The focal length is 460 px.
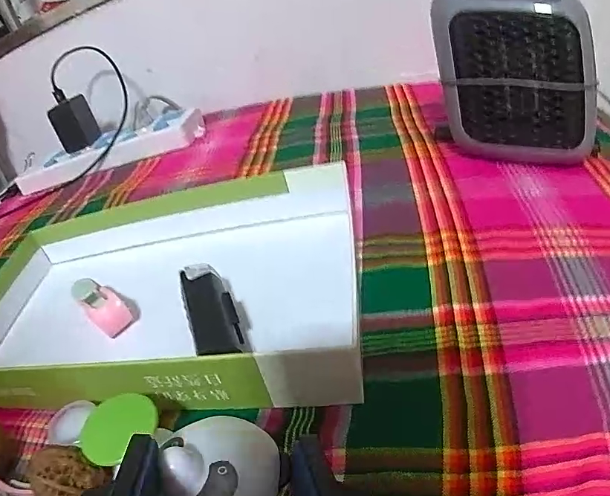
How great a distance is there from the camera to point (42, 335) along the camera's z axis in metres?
0.26

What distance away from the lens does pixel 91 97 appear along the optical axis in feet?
1.90

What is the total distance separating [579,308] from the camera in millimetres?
195

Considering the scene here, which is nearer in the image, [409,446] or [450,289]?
[409,446]

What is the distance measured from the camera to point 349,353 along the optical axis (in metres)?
0.16

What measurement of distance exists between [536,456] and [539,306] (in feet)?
0.27

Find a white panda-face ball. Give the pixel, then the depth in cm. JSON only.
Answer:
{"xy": [219, 490], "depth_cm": 10.5}

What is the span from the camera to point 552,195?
27.8 cm

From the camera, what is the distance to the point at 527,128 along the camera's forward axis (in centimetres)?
29.4

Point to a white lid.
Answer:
(72, 423)

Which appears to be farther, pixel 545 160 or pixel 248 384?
pixel 545 160

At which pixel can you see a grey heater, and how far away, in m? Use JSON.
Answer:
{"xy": [516, 79], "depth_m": 0.278}

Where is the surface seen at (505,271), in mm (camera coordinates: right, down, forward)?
(107, 8, 226)

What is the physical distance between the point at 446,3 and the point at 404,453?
11.05 inches

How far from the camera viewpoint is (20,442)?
184mm

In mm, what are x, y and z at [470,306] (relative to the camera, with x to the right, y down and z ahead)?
(81, 25, 211)

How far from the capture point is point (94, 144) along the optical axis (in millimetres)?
519

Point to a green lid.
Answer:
[119,430]

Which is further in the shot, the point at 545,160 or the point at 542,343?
the point at 545,160

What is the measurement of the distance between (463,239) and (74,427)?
0.23 metres

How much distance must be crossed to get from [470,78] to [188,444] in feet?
0.96
